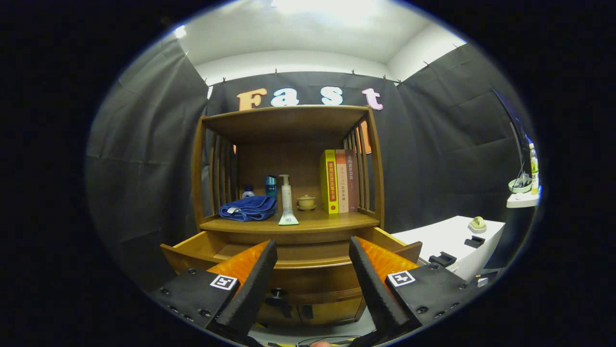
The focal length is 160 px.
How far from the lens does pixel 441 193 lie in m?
0.931

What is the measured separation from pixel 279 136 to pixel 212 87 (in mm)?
1151

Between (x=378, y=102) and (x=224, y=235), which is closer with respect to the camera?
(x=224, y=235)

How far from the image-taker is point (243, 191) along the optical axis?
733mm

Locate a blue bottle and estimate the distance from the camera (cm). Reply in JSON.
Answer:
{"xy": [271, 186], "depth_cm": 68.9}

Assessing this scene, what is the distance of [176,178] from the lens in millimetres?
724

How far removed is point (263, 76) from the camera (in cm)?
103.9

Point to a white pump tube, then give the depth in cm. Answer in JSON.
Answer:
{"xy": [287, 202], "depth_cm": 69.8}

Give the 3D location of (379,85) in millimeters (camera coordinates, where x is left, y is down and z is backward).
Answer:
(-607, -967, -1063)

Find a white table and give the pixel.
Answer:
(447, 238)

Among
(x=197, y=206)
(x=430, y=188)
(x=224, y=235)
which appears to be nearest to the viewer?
(x=197, y=206)

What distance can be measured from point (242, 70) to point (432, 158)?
1975 mm

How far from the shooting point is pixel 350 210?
1.952 feet

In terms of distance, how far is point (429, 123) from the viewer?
37.47 inches

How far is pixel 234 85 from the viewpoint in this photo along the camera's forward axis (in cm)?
102.3

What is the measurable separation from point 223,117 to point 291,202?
1.657 ft

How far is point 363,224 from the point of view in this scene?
0.415 meters

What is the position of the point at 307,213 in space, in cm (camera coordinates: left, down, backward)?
(1.6, 15.2, -61.5)

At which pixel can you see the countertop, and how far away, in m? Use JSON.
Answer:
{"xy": [332, 222], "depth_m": 0.459}

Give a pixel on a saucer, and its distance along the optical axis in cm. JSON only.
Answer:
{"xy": [306, 208], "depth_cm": 66.6}

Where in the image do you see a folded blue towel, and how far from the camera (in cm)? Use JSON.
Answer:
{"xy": [248, 208], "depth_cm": 50.0}

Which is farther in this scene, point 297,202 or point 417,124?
point 417,124

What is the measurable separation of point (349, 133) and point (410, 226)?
872 mm
